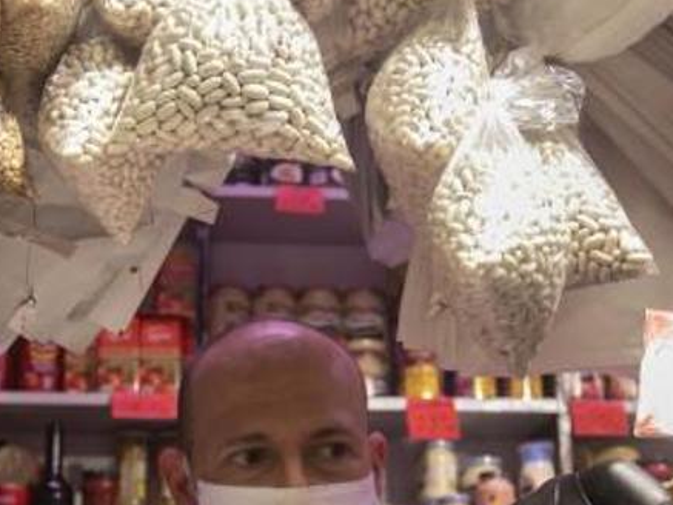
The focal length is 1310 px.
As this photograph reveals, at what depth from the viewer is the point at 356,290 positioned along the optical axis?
12.0 feet

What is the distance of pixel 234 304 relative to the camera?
11.7ft

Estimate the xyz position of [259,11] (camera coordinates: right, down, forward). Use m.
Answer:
(-0.07, -0.22, 1.22)

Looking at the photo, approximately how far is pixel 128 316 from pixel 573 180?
64 cm

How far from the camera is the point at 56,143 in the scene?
129 cm

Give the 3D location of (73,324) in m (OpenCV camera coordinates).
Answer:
(-0.33, 0.09, 1.65)

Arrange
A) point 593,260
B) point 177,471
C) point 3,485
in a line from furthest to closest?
point 3,485 → point 177,471 → point 593,260

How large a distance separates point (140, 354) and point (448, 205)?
7.12 ft

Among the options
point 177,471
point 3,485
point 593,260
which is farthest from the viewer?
point 3,485

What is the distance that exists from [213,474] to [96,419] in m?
1.47

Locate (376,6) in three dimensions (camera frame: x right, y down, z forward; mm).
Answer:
(39, -243, 1325)

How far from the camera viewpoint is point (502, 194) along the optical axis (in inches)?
48.2

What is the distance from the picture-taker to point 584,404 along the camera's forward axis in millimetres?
3142

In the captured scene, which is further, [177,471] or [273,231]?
[273,231]

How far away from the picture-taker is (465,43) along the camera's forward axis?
1.32 m

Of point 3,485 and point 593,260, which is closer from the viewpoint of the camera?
point 593,260

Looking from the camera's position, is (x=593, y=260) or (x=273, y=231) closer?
(x=593, y=260)

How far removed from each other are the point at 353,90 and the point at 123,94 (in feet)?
1.06

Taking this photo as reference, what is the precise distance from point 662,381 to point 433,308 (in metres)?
0.56

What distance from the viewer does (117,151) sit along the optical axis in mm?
1232

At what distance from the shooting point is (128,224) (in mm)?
1324

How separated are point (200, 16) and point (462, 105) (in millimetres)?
266

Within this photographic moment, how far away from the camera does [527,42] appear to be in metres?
1.41
